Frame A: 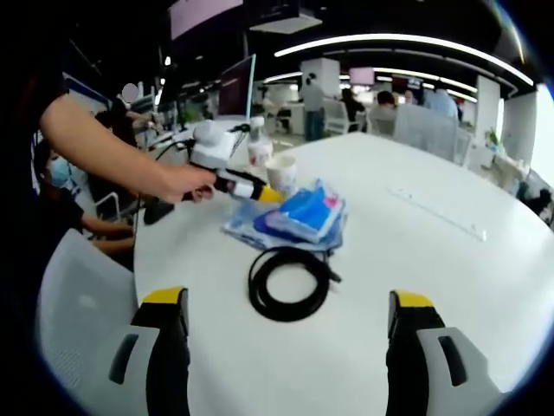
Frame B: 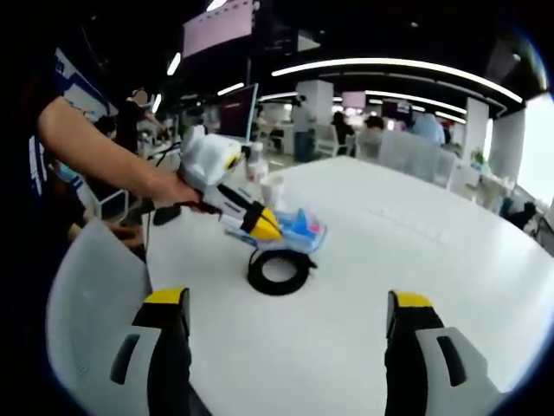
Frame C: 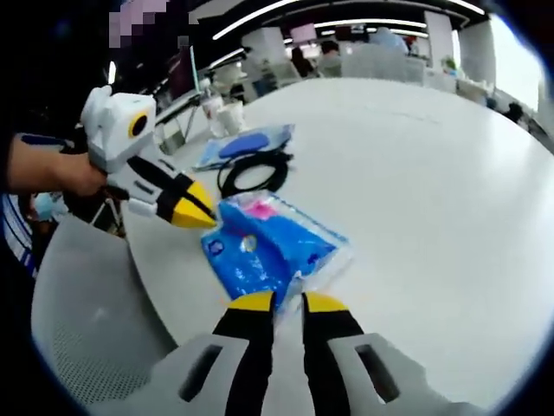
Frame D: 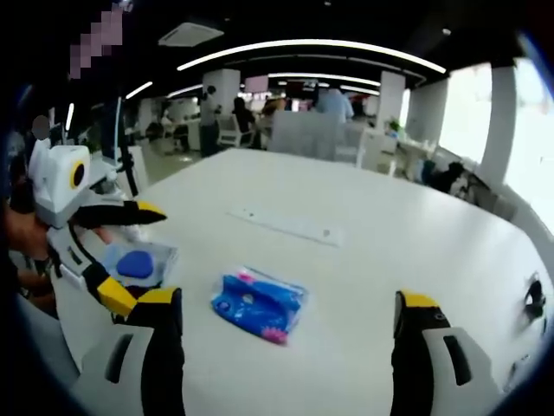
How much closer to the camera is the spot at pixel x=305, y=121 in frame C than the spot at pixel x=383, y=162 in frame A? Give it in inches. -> 7
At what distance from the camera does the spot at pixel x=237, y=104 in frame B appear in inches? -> 27
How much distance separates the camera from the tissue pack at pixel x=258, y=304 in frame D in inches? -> 10
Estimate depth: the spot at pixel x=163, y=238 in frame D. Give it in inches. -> 15
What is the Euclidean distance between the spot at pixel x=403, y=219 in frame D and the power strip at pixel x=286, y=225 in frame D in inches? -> 15
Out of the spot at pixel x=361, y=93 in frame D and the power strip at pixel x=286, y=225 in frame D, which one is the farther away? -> spot at pixel x=361, y=93 in frame D
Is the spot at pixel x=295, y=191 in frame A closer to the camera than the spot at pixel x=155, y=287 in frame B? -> No
